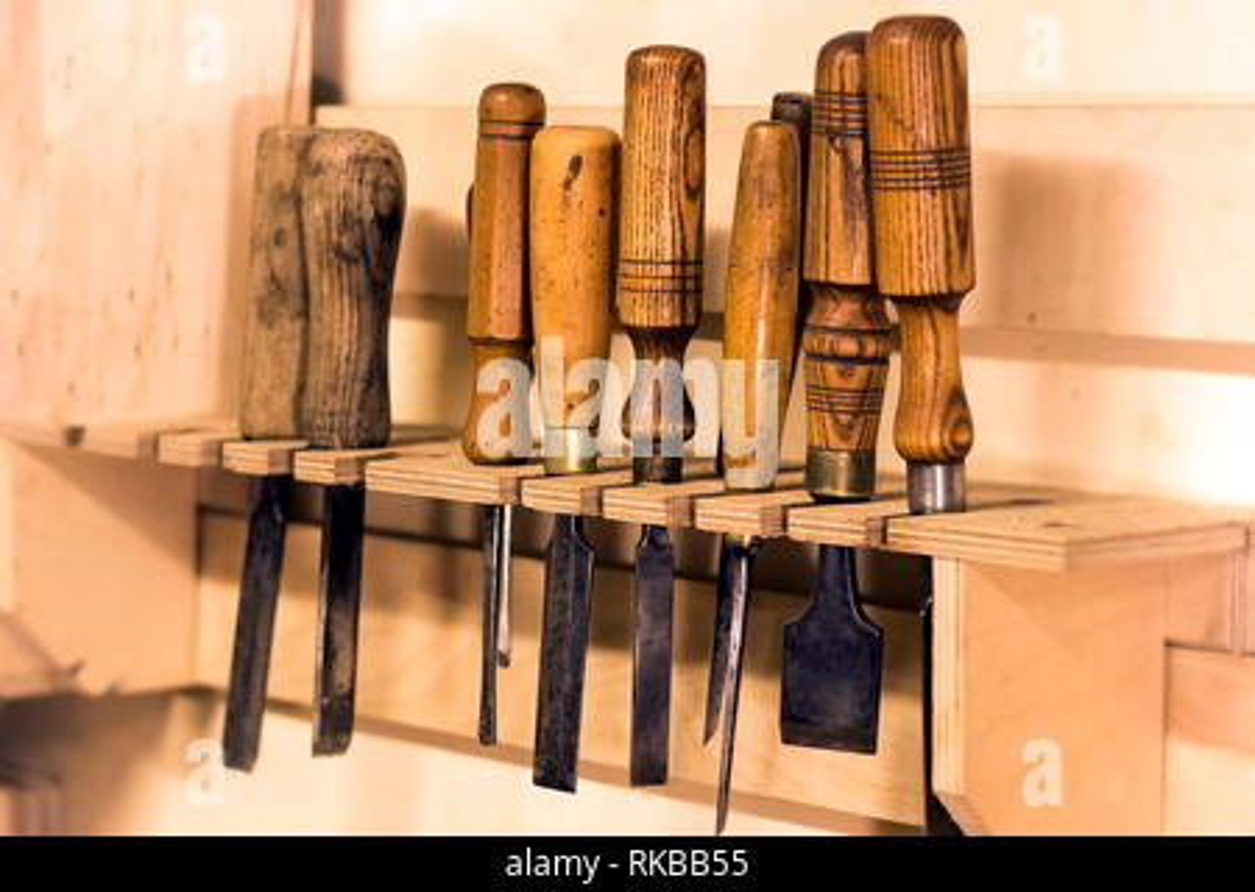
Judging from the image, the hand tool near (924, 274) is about 25 cm long.
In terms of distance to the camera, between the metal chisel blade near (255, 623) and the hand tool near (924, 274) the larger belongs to the metal chisel blade.
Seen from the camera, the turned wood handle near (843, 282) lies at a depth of 101 cm.
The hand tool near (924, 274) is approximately 3 cm in width.
